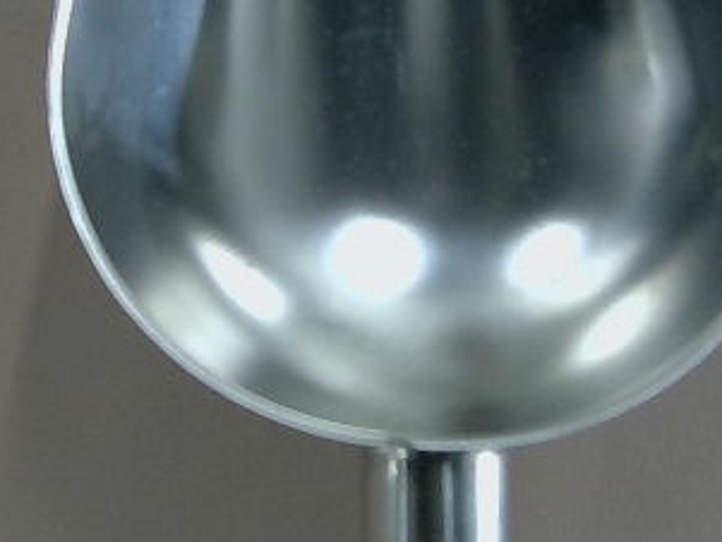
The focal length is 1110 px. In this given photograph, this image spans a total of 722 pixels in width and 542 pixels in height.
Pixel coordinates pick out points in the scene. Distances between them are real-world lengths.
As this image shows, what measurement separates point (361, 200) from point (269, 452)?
112mm

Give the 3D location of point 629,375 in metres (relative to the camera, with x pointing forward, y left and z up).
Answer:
(0.132, -0.031, -0.012)

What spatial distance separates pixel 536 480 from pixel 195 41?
0.441 ft

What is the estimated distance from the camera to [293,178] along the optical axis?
0.458ft

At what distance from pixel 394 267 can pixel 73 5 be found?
5.2cm

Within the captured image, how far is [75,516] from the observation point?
24.0 cm

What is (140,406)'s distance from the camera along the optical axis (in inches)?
9.43

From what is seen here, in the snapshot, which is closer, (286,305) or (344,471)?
(286,305)

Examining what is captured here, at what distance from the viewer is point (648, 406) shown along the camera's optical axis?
237mm

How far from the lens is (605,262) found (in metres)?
0.14

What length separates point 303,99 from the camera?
0.14 m

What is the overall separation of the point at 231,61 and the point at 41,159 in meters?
0.11

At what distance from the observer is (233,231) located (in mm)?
138

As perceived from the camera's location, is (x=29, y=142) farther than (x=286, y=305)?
Yes

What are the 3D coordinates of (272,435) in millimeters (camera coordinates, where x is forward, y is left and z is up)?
(239, 19, -35)

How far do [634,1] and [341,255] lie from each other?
0.168ft

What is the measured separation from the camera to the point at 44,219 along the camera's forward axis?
0.24 meters

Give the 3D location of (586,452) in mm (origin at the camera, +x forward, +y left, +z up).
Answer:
(237, -47, -38)

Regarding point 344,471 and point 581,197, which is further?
point 344,471

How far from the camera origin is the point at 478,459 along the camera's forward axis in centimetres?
11.1
